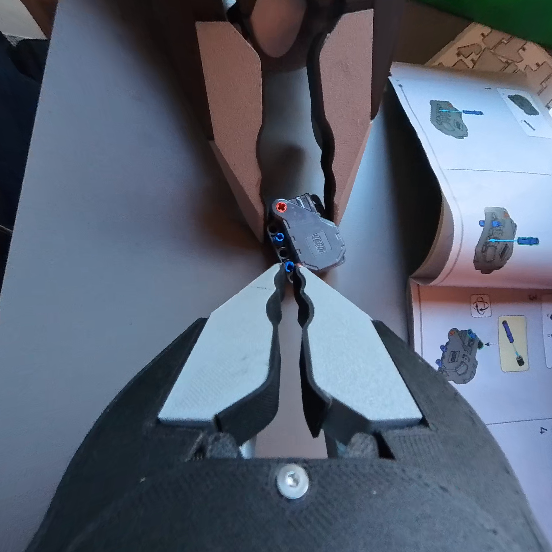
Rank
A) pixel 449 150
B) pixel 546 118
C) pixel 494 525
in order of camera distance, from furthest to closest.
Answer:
pixel 546 118 > pixel 449 150 > pixel 494 525

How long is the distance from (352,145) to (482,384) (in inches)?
7.09

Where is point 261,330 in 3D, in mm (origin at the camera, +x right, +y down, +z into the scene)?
(-5, 18, 90)

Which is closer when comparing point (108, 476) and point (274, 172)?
point (108, 476)

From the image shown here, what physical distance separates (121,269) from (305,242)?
112mm

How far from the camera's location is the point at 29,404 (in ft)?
0.501

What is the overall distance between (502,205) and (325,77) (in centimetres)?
12.5

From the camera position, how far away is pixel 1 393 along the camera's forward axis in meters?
0.152

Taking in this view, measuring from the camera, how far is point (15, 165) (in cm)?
22.6

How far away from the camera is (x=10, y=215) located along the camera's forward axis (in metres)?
0.217

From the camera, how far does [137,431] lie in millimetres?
61

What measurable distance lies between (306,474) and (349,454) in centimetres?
1.1

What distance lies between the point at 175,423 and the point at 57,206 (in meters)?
0.171

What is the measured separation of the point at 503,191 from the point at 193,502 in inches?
8.38

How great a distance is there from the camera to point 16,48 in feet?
1.181

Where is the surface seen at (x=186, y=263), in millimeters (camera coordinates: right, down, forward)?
(-55, -7, 176)

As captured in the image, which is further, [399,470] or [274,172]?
[274,172]

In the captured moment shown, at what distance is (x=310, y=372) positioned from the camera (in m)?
0.074

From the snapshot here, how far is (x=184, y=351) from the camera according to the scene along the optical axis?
0.083 m

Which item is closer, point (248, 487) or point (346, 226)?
point (248, 487)

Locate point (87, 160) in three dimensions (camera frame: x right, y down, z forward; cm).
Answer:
(-11.6, -7.0, 18.1)

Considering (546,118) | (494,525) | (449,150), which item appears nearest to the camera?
(494,525)

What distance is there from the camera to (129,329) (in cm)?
16.5
